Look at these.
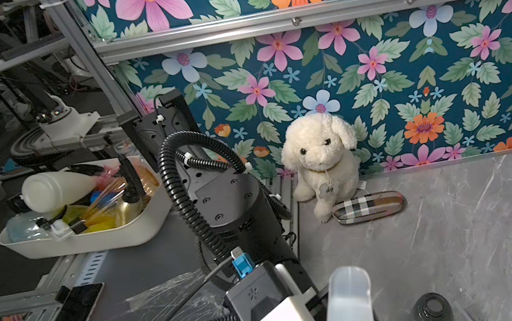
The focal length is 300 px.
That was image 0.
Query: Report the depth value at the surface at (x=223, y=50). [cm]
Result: 63.6 cm.
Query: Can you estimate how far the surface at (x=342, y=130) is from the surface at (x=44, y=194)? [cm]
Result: 70.3 cm.
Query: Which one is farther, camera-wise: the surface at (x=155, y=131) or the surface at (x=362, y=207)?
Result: The surface at (x=362, y=207).
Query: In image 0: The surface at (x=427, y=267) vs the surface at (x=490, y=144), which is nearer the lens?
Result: The surface at (x=427, y=267).
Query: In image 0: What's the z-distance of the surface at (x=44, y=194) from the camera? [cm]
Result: 84.7 cm.
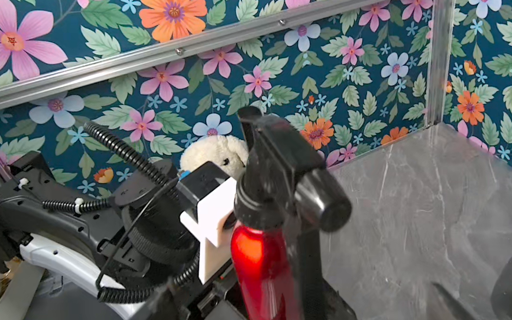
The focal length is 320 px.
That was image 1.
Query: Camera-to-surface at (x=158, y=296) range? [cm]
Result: 9.8 cm.
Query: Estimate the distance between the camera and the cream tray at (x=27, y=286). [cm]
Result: 71.6 cm.
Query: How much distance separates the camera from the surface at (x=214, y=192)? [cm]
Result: 21.9 cm.
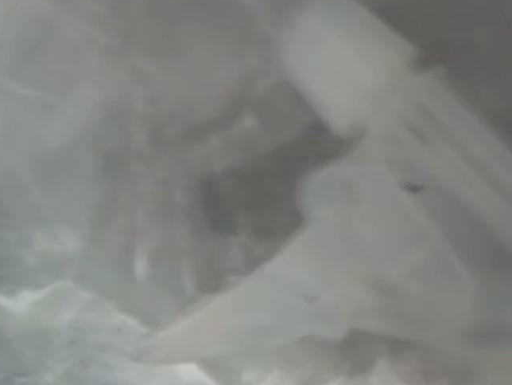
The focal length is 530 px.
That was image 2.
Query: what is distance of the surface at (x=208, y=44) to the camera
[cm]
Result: 10.6 cm.
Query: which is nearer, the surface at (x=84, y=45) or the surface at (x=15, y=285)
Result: The surface at (x=84, y=45).
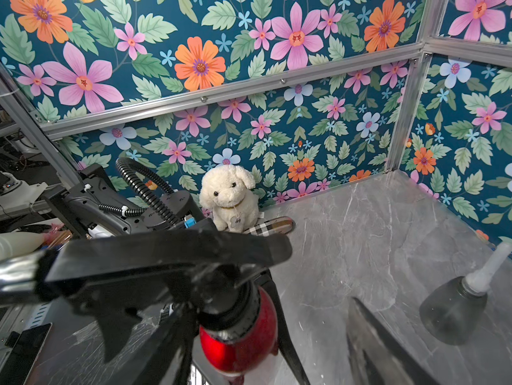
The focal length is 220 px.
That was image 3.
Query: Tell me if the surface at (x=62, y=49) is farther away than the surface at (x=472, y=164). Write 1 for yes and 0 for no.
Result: 0
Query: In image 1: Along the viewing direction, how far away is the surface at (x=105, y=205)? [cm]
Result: 38.2 cm.
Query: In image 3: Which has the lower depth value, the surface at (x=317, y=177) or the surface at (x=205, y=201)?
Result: The surface at (x=205, y=201).
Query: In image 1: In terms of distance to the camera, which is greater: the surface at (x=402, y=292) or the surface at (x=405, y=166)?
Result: The surface at (x=405, y=166).
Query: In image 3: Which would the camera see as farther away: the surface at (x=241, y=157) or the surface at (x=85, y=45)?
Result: The surface at (x=241, y=157).
